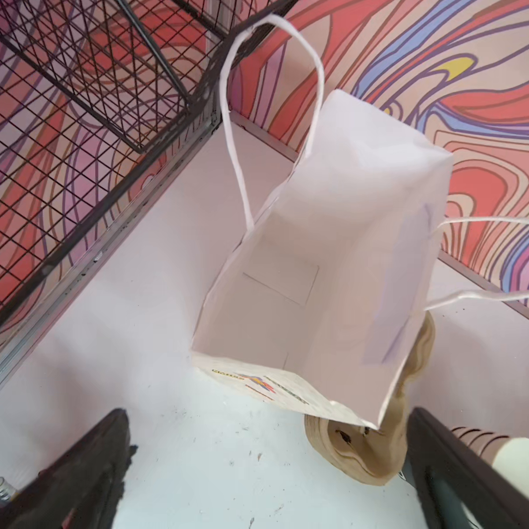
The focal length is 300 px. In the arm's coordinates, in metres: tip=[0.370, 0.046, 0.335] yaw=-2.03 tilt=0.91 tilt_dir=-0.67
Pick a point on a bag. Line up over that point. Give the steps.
Bag: at (281, 300)
Going straight down, the gripper lands at: (202, 406)
Offset right in the picture ≈ 0.107 m
Offset up in the picture ≈ 0.136 m
Picture right, in the arm's axes = (cos(yaw), sin(yaw)) = (cos(-2.03), sin(-2.03)) = (-0.443, -0.896)
Picture up, in the arm's axes = (-sin(yaw), cos(yaw)) = (0.896, -0.443)
Move = offset right · picture right + offset up · picture up = 0.107 · (-0.443, -0.896) + 0.136 · (0.896, -0.443) = (0.074, -0.156) m
Goal = tip + move = (0.370, 0.046) + (0.074, -0.156) = (0.444, -0.110) m
Length of the move = √(0.074² + (-0.156)²) = 0.173 m
Lined up already (within 0.02 m)? 0.173 ≥ 0.02, so no
